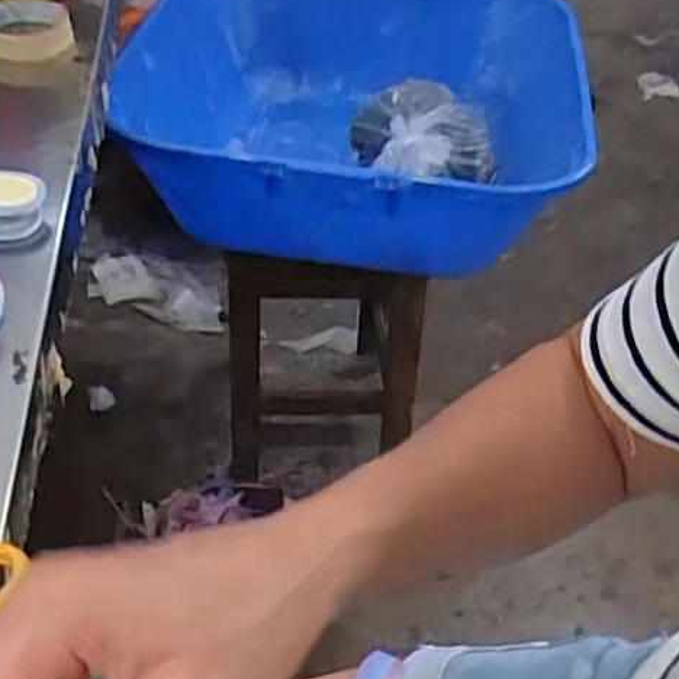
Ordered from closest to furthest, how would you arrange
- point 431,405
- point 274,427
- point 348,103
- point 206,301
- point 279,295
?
point 348,103 < point 274,427 < point 279,295 < point 206,301 < point 431,405

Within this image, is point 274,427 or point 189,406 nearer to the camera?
point 274,427

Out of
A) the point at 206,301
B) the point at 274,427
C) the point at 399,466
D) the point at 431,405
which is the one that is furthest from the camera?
the point at 431,405

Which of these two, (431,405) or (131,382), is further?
(431,405)

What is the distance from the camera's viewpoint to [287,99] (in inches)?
46.12

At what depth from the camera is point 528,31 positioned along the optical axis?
113.8 cm

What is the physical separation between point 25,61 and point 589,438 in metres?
0.573

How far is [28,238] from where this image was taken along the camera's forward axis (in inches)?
22.10

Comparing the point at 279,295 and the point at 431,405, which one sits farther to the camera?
the point at 431,405

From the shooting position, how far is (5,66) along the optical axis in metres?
0.736

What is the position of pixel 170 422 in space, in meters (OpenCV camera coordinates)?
(-0.294, 0.147, 1.505)

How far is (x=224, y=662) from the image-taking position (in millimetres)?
222

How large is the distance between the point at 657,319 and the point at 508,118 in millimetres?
795

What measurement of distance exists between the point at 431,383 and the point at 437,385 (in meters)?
0.019

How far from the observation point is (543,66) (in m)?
1.107

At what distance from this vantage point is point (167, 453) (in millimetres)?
1499

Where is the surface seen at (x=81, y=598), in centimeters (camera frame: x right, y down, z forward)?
(-6.6, 6.7, 22.0)

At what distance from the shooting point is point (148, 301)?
1.664m

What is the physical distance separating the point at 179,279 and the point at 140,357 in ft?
0.645

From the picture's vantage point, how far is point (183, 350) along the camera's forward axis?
5.313 ft

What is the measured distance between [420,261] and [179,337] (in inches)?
30.30

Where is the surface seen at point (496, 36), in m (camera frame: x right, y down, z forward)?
(0.203, -0.386, 1.134)

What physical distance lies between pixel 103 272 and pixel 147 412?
1.046ft
